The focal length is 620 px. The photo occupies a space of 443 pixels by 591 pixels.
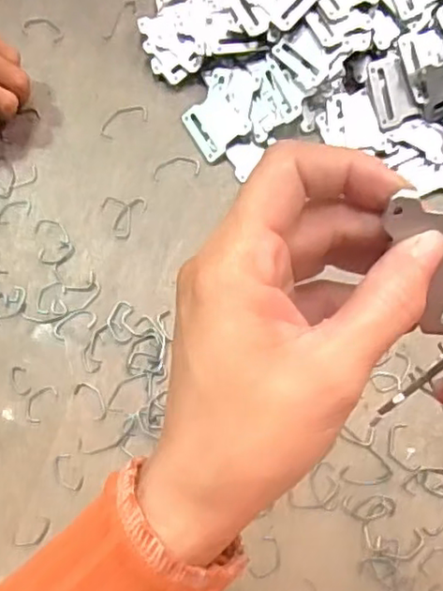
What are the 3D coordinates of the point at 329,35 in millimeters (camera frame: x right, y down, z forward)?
(82, -196, 484)

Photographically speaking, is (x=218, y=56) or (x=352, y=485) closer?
(x=352, y=485)

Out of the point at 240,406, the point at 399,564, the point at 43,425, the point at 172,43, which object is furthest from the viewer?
the point at 172,43

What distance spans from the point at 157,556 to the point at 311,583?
29.8cm

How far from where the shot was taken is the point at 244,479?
174mm

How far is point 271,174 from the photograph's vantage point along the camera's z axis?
18.3 cm

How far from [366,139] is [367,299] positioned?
1.147 feet

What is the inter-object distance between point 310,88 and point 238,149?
0.239 ft

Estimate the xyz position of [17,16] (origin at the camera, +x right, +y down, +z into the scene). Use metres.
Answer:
(-0.180, -0.244, 0.569)

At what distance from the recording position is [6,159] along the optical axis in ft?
1.76

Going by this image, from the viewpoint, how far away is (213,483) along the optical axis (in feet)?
0.57

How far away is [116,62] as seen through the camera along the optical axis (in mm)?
549

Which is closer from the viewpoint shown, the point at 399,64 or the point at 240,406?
the point at 240,406

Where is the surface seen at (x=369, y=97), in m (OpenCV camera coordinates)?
(0.117, -0.156, 0.500)

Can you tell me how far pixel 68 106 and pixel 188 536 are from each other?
447 mm

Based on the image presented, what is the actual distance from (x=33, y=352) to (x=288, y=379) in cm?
35.8

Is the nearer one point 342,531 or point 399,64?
point 342,531

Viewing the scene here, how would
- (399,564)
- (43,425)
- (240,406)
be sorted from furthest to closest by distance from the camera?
(43,425) > (399,564) > (240,406)

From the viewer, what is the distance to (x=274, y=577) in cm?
43.5

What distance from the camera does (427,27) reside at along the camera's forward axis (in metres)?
0.49

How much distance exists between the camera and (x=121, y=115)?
1.764 feet

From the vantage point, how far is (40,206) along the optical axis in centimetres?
52.2
